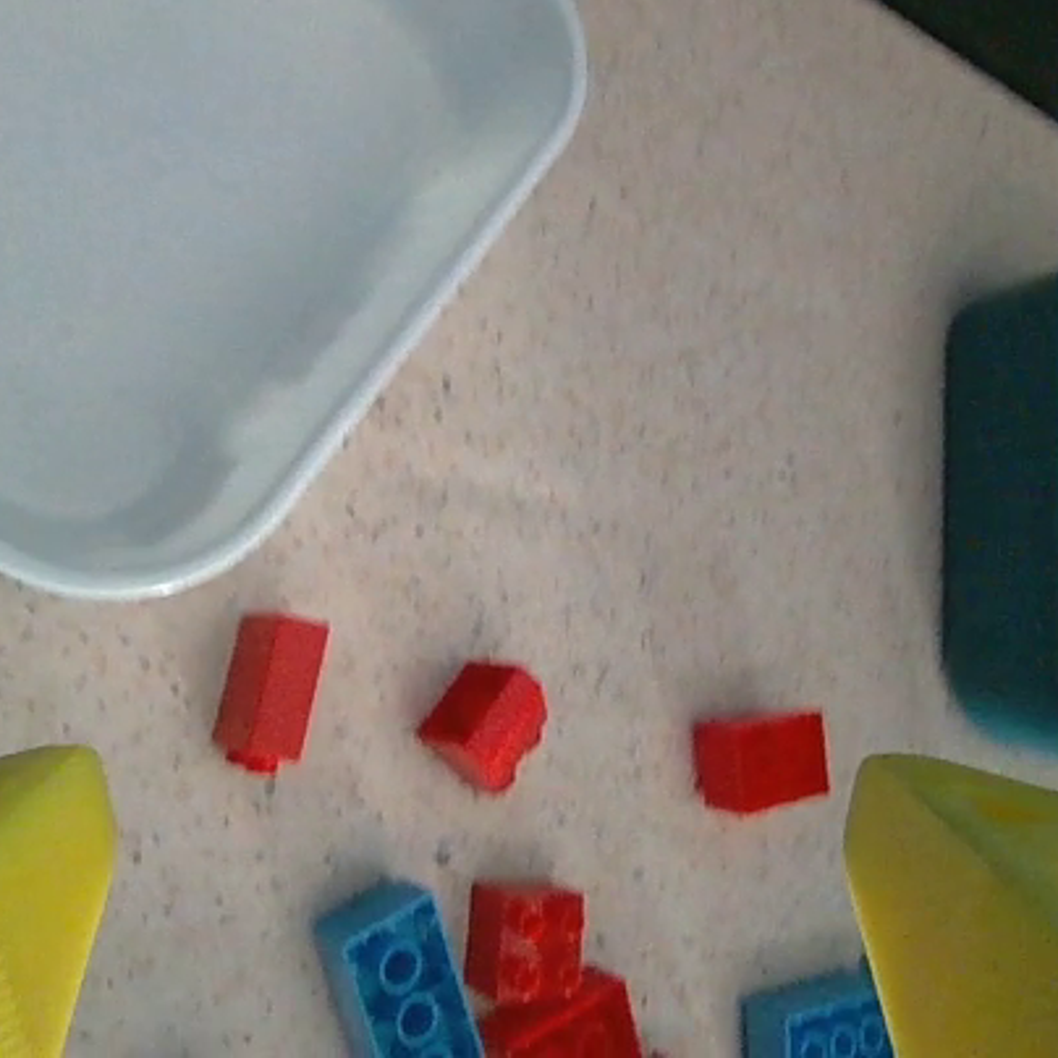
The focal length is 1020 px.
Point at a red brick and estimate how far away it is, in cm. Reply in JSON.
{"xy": [271, 690], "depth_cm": 27.6}
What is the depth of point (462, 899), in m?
0.33
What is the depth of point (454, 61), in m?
0.35
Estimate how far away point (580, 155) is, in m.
0.40
